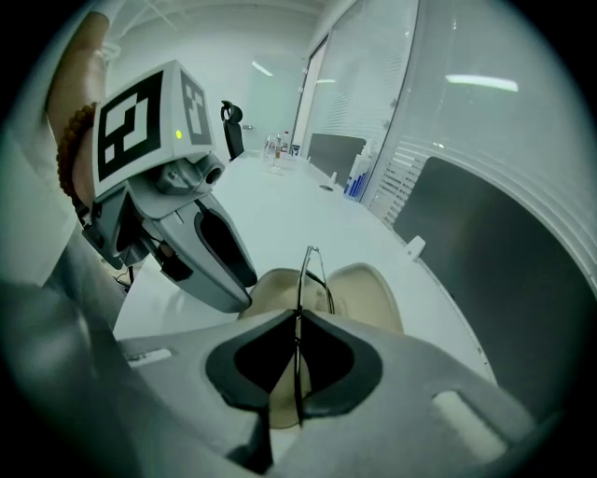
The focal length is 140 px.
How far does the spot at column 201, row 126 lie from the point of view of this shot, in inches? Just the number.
3.3
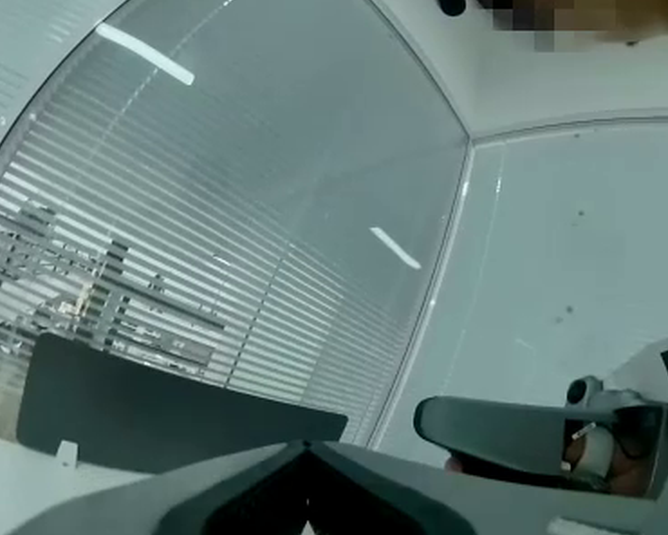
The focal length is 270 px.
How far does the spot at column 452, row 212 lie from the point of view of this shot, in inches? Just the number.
46.9
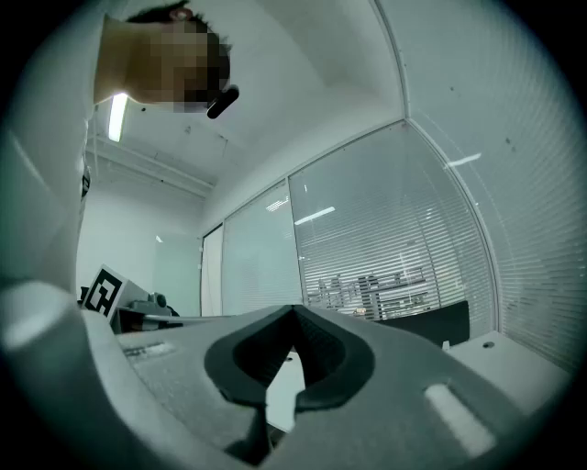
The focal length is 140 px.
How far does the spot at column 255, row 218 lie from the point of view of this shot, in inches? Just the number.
62.8
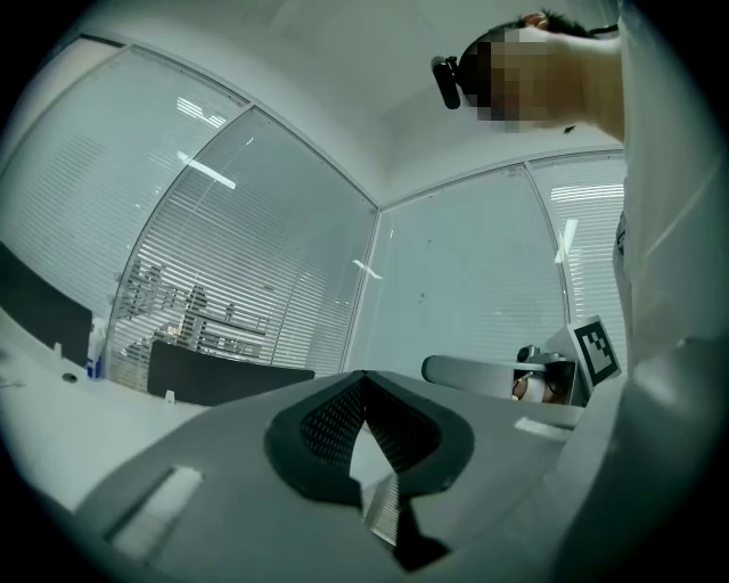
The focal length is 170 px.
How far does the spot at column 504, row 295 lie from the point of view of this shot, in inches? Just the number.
26.2
